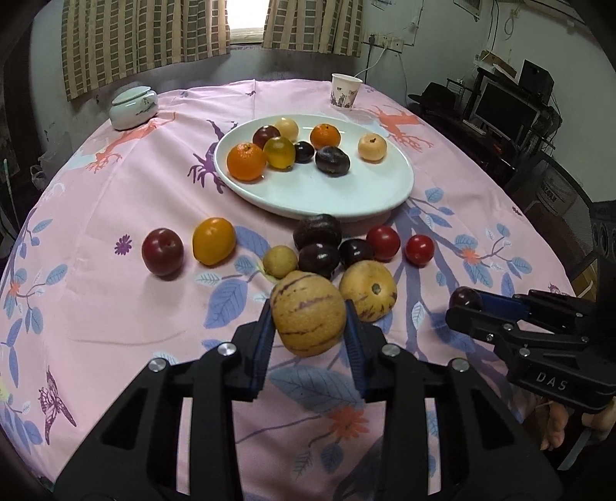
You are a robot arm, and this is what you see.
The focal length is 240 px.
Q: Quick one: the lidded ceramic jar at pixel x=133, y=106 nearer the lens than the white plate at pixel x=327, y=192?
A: nope
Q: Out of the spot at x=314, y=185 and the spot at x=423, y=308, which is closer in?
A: the spot at x=423, y=308
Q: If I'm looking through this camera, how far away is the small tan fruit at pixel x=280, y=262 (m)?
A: about 0.184m
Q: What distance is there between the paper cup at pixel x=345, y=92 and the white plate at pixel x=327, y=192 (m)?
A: about 0.341m
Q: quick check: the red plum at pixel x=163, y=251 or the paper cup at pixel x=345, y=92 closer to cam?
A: the red plum
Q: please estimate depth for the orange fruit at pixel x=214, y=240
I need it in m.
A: about 0.184m
